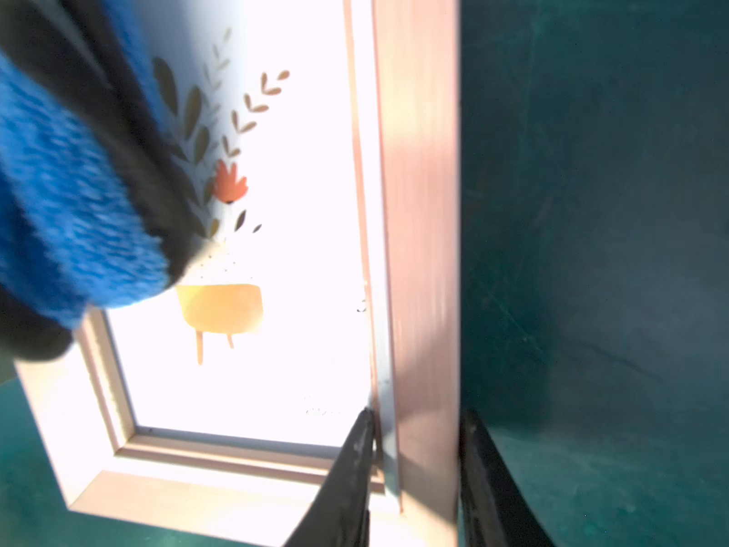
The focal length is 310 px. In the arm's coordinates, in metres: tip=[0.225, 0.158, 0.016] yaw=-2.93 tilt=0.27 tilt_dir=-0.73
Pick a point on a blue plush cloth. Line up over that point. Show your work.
Blue plush cloth: pixel (63, 244)
Going straight down, the gripper lands at: (406, 446)
Error right in the image ≈ -0.079 m
Error up in the image ≈ 0.060 m
Image right, in the arm's axes = (cos(yaw), sin(yaw)) = (cos(-2.93), sin(-2.93)) = (-0.978, -0.210)
Image up, in the arm's axes = (-sin(yaw), cos(yaw)) = (0.210, -0.978)
Move = error right × image right + error up × image up = -0.079 × (-0.978, -0.210) + 0.060 × (0.210, -0.978) = (0.090, -0.042) m
New position = tip + move = (0.225, 0.158) + (0.090, -0.042) = (0.315, 0.116) m
Length of the move = √(0.090² + (-0.042)²) = 0.099 m
Lined up before the move (within 0.02 m)? 0.099 ≥ 0.02, so no
